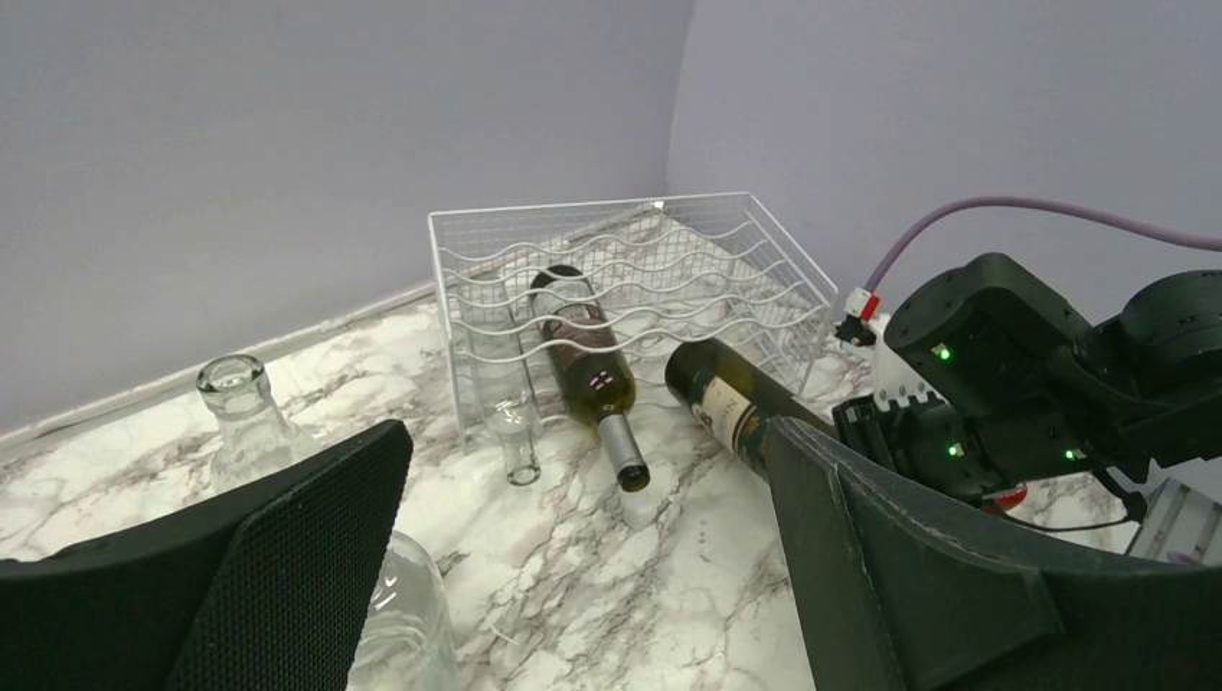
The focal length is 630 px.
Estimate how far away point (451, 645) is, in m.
0.404
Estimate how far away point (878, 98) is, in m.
0.709
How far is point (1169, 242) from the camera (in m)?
0.558
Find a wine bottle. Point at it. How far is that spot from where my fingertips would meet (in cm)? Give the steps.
Where the fingertips would meet: at (586, 432), depth ≈ 14.9 cm
Wine bottle: at (719, 385), depth ≈ 54.3 cm
Ahead = object depth - fingertip depth = 54.3 - 14.9 = 39.4 cm
Right of the fingertips ≈ 9.7 cm
Down from the fingertips ≈ 0.9 cm
Straight-line distance = √(ahead² + right² + down²) = √(39.4² + 9.7² + 0.9²) = 40.6 cm
